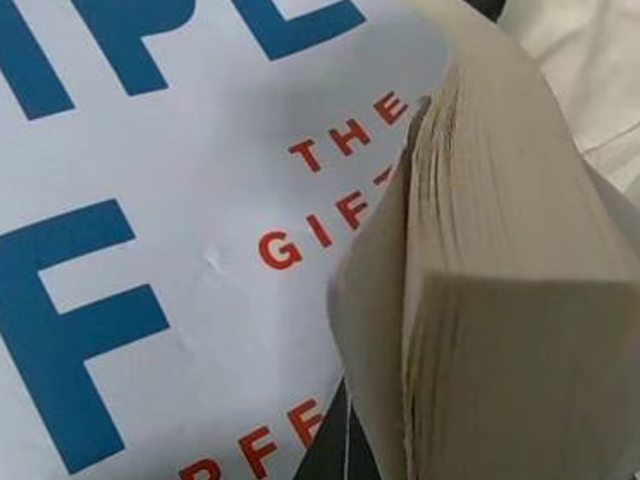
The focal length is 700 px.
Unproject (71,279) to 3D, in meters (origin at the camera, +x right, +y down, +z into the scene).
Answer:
(-0.039, 0.006, 0.113)

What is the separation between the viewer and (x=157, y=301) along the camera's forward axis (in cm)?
11.3

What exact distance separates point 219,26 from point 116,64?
22 millimetres

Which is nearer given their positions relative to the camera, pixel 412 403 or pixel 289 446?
pixel 412 403

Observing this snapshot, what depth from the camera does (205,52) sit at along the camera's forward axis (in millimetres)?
137

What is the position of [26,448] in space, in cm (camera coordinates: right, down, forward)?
(-4.2, 3.0, 10.3)

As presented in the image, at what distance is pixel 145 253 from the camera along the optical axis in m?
0.12

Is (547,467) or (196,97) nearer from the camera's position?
(547,467)

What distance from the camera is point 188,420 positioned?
0.346ft

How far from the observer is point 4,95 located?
0.13m

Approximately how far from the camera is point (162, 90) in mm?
131

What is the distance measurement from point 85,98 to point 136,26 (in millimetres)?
20

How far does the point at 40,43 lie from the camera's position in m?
0.13

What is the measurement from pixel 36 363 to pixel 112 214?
2.7cm

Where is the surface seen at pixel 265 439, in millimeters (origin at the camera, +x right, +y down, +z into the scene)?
(-8, 30, 105)

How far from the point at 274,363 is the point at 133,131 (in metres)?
0.05

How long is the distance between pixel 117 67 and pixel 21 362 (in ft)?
0.18

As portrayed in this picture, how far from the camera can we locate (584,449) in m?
0.06

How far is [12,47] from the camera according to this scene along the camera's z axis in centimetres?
13.1

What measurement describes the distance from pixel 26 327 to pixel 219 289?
0.03 metres

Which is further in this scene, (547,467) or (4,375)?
(4,375)
